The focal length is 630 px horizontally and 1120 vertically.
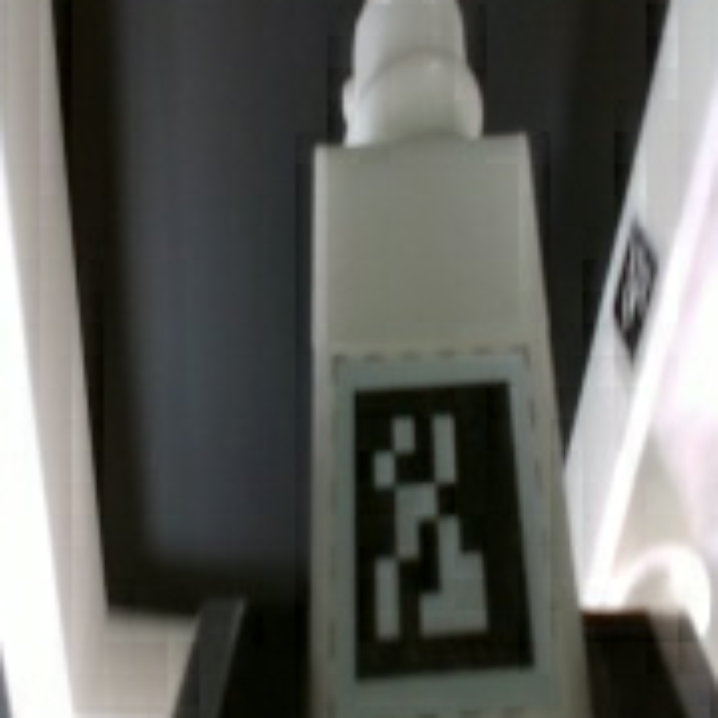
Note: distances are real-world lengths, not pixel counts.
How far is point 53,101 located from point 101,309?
41mm

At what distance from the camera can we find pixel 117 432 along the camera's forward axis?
222 mm

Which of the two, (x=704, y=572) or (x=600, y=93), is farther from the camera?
(x=704, y=572)

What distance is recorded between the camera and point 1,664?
259mm

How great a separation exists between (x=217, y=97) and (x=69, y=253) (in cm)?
5.4

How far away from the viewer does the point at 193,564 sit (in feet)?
0.782

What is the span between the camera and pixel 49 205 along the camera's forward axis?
0.185 m

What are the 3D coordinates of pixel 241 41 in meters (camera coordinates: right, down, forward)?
(-0.034, -0.051, 0.181)

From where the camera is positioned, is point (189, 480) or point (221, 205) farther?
point (189, 480)

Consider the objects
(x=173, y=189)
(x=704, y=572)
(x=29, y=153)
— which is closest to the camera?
(x=29, y=153)

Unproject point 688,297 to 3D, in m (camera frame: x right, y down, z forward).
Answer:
(0.105, -0.011, 0.196)

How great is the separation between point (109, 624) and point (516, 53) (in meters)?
0.176

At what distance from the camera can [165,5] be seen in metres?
0.179

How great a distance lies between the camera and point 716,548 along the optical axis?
223 millimetres

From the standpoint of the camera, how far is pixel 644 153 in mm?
184

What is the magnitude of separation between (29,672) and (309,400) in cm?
10.3

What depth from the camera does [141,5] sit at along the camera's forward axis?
17.9cm

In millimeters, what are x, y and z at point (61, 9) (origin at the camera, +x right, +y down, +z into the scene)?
(-83, -55, 180)

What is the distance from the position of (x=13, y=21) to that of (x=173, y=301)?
6.4 cm

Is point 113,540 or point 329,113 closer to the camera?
point 329,113

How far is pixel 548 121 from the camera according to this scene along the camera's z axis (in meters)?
0.183

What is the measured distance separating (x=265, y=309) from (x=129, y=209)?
4.4 centimetres

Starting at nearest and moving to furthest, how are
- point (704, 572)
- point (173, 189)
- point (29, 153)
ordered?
point (29, 153), point (173, 189), point (704, 572)
